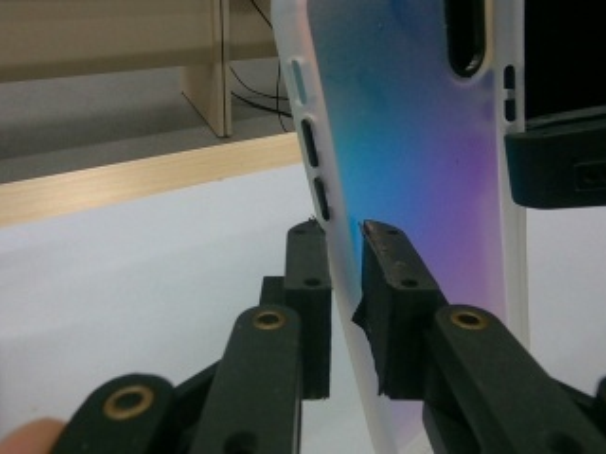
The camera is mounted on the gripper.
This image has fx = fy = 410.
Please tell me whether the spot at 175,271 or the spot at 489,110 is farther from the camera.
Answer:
spot at 175,271
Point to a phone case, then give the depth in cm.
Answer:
419,142, 12.7 cm
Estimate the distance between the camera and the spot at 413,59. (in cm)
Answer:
11.7
